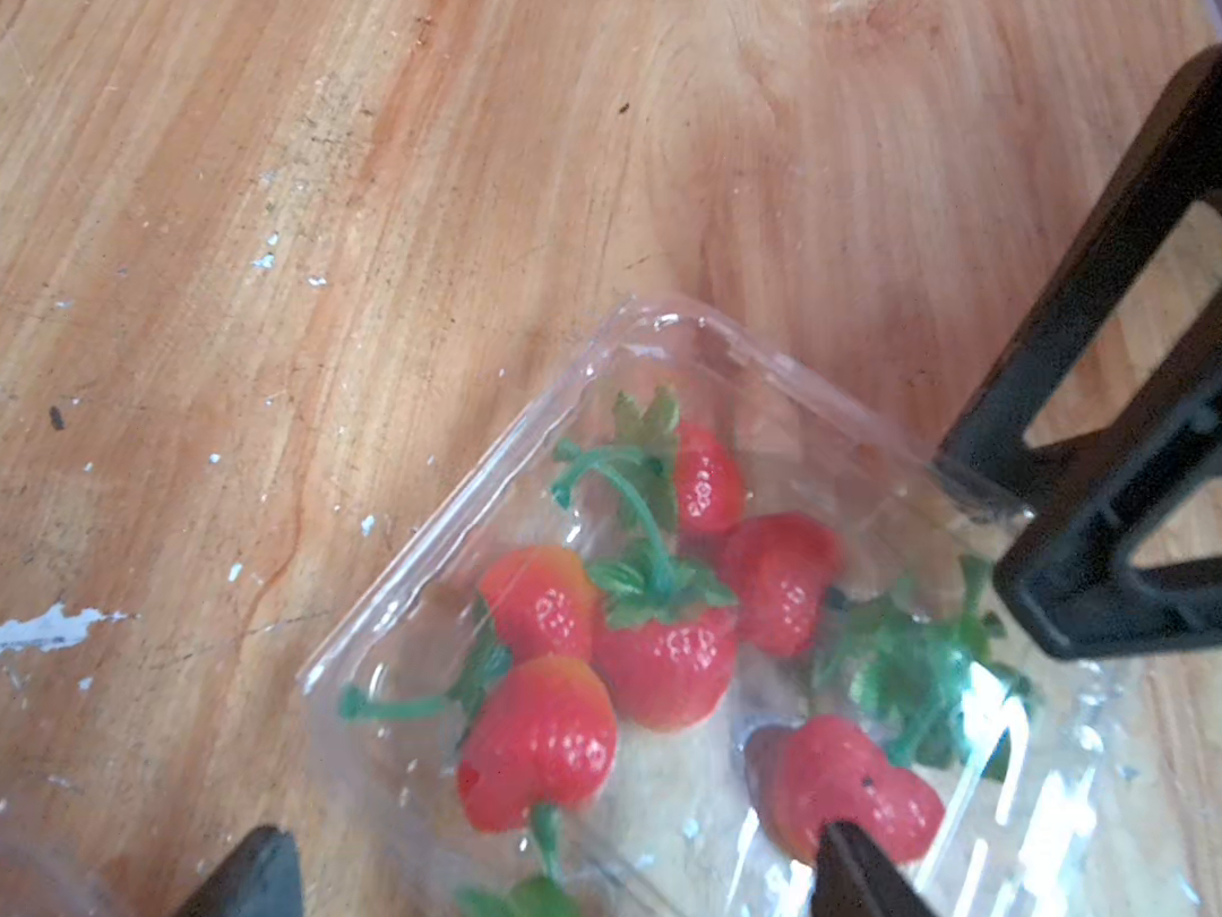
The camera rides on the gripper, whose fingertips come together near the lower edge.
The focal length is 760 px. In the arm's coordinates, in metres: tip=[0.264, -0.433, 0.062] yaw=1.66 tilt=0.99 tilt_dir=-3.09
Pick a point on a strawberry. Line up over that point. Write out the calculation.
Strawberry: pixel (872, 798)
Spot straight below the gripper: (543, 872)
Gap right in the image ~ 0.057 m
Gap up in the image ~ 0.010 m
Image right, in the arm's axes = (cos(yaw), sin(yaw)) = (cos(1.66), sin(1.66)) = (-0.089, 0.996)
Image up, in the arm's axes = (-sin(yaw), cos(yaw)) = (-0.996, -0.089)
Move = gap right * image right + gap up * image up = 0.057 * (-0.089, 0.996) + 0.010 * (-0.996, -0.089) = (-0.015, 0.056) m
New position = tip + move = (0.264, -0.433) + (-0.015, 0.056) = (0.249, -0.377) m
Distance to move = sqrt((-0.015)**2 + 0.056**2) = 0.058 m
Already lined up (within 0.02 m)? 0.058 >= 0.02, so no
